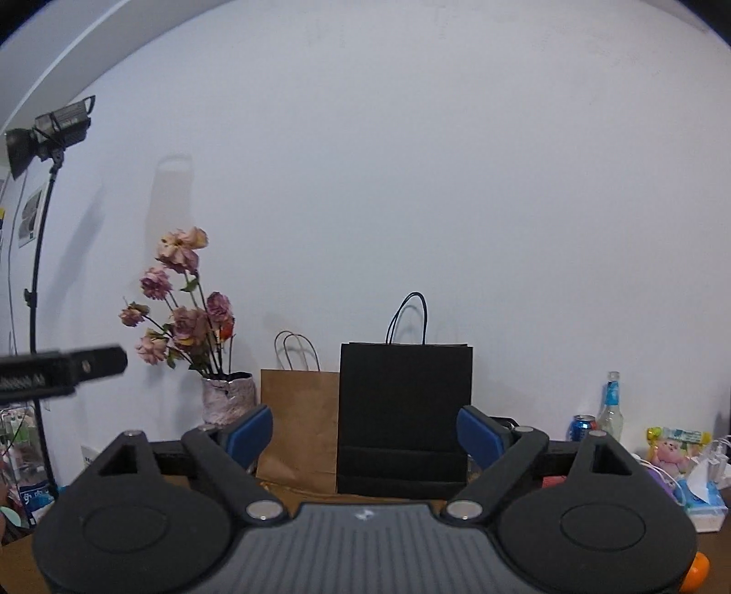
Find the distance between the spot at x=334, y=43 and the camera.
30.3 in

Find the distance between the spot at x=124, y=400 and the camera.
36.4 in

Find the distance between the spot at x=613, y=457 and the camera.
2.7 in

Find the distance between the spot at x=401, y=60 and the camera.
28.6 in

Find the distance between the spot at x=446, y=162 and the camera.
27.8 in

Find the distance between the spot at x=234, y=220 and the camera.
32.4 in

